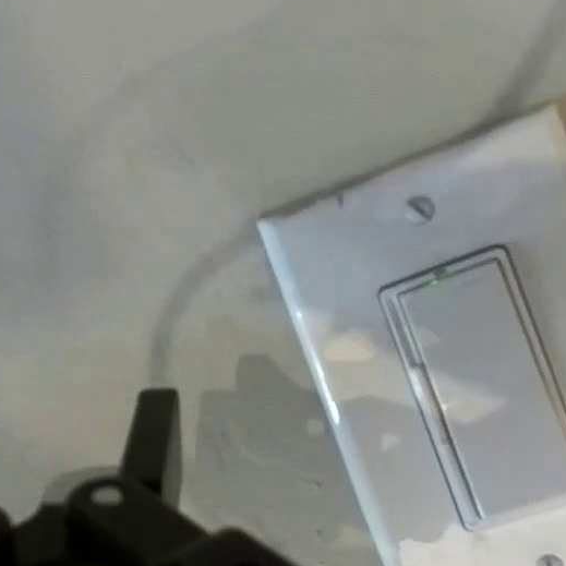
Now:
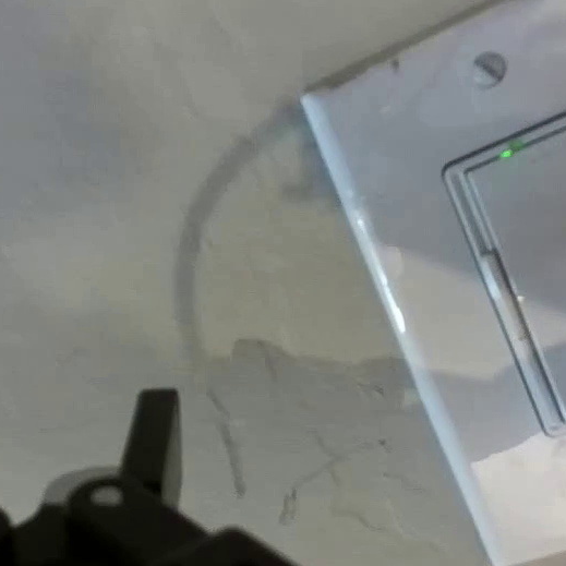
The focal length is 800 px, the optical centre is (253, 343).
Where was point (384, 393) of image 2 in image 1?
[322, 486]
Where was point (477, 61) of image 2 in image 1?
[409, 202]
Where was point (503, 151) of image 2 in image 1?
[430, 278]
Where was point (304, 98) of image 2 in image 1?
[260, 224]
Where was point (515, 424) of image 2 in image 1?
[437, 518]
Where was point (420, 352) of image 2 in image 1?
[354, 445]
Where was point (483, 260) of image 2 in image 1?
[412, 371]
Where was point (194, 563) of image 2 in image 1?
on the gripper
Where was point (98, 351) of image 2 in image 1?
[61, 439]
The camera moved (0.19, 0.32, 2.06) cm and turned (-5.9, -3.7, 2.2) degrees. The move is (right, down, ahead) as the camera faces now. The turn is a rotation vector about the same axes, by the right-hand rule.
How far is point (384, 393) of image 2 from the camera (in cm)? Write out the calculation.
Match in image 1: (322, 486)
Lens distortion: small
With the camera's turn undone = (322, 486) rotated by (5.9, 3.7, -2.2) degrees = (377, 399)
Parallax in x = 377 - 384 = -7 px, too small to triangulate
Estimated depth ≈ 19.6 cm
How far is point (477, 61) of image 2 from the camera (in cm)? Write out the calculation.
Match in image 1: (409, 202)
Lens distortion: small
With the camera's turn undone = (409, 202) rotated by (5.9, 3.7, -2.2) degrees = (461, 105)
Parallax in y = 105 - 61 = 44 px
Pixels from centre = 105 - 343 = -238 px
Depth = (focal length × move down - pixels from centre × move ahead) / parallax = (800 × 0.32 - (-238) × 2.06) / 44 = (256 - (-490.28)) / 44 = 746.28 / 44 = 17.0 cm
